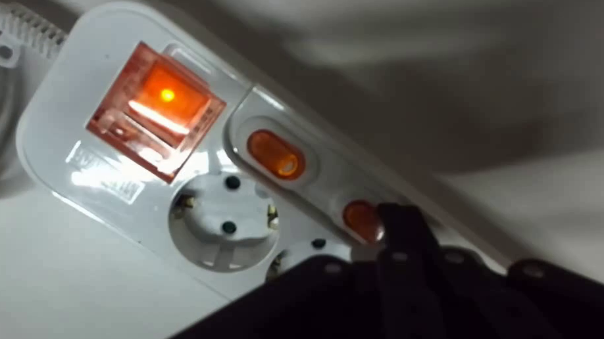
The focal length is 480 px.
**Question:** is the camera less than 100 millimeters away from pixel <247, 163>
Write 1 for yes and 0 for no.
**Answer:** 0

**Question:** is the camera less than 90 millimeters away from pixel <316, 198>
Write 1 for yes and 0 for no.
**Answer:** 0

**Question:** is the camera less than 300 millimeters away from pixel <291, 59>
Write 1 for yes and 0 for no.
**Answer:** 1

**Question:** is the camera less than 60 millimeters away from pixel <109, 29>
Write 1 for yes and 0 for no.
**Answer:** 0

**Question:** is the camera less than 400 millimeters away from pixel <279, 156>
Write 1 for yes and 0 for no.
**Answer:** 1

